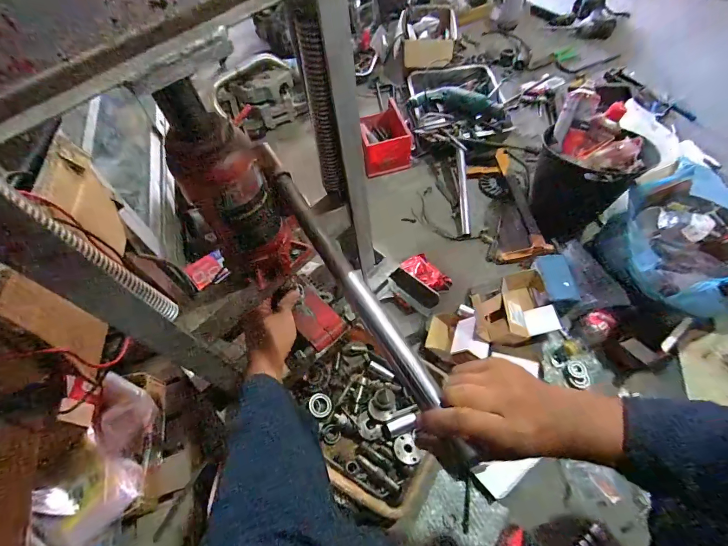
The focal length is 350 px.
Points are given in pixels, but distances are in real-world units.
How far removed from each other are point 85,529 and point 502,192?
1.09 m

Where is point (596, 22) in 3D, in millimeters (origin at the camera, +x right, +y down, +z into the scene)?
(923, -993, 1395)

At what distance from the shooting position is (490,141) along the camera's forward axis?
3.357ft

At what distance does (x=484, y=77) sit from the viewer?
3.917ft

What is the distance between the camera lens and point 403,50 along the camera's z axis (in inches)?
50.96

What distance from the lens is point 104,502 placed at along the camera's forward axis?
19.82 inches

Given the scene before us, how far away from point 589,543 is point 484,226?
26.47 inches

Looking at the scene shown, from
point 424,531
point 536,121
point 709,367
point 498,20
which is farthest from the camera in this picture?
point 498,20

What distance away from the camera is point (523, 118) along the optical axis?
3.741 ft

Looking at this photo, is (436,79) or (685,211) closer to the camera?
(685,211)

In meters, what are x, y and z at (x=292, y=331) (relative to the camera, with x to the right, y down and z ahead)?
(-0.104, 0.086, 0.514)

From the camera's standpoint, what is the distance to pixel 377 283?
0.66m

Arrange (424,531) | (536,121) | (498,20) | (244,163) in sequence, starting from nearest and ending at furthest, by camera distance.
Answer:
(244,163) < (424,531) < (536,121) < (498,20)

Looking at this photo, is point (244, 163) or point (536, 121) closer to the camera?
point (244, 163)

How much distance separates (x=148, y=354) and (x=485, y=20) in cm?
184.5

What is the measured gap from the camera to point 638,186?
68.9cm

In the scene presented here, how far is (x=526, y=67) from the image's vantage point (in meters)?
1.30

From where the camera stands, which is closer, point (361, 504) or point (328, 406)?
point (361, 504)

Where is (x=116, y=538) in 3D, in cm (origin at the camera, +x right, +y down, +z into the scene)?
(-35.1, 37.7, 50.0)

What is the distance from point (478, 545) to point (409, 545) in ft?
0.38

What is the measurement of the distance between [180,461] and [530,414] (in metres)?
0.61

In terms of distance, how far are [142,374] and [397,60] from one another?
130.4 cm

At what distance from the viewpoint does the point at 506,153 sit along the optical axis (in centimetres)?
102.0
